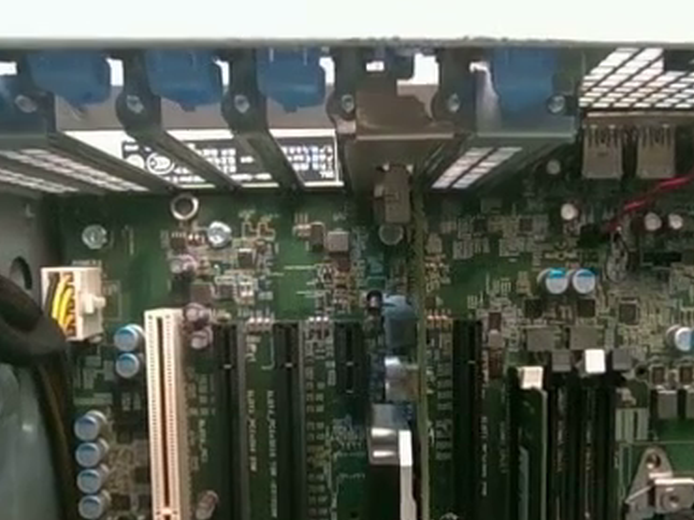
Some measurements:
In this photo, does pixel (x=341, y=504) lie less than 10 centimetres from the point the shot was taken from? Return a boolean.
false
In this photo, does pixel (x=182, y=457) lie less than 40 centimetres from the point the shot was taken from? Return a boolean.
true
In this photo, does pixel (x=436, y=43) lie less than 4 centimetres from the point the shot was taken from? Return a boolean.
false
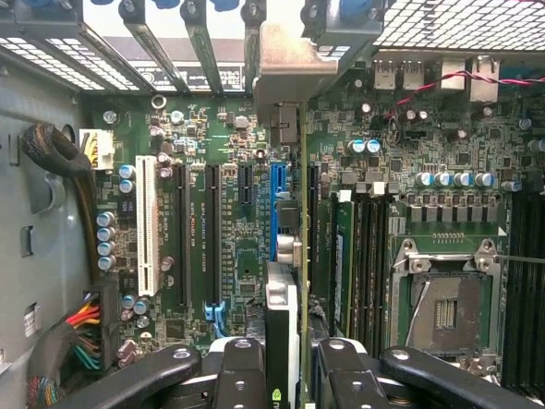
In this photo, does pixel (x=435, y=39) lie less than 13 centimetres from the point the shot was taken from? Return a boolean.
false
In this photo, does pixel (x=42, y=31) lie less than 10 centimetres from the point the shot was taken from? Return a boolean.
false
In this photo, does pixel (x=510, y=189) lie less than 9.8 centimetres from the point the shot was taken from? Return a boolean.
false
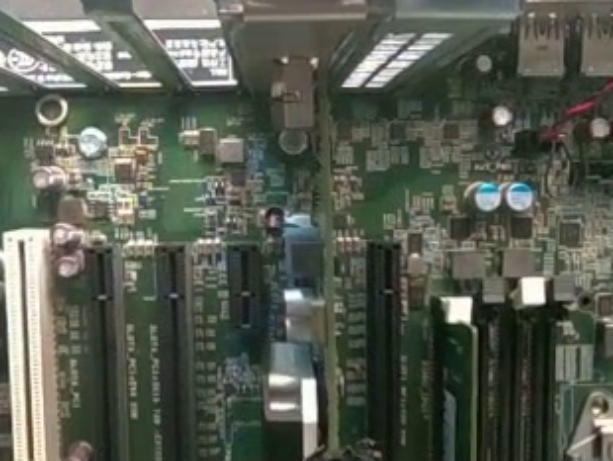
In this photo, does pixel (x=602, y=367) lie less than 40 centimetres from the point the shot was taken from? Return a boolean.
true
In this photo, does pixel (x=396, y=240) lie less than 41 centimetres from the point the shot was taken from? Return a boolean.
true
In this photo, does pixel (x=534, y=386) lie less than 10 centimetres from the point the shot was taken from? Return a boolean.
false
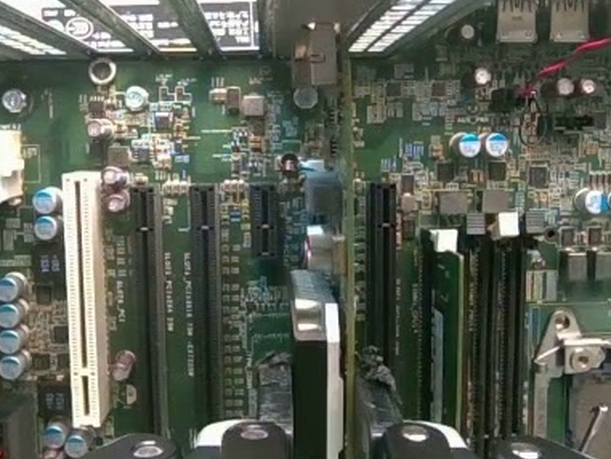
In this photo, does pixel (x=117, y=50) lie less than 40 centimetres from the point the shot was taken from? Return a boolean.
true
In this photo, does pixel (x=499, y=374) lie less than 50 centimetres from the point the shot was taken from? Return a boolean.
true
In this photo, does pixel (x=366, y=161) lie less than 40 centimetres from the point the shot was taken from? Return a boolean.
true
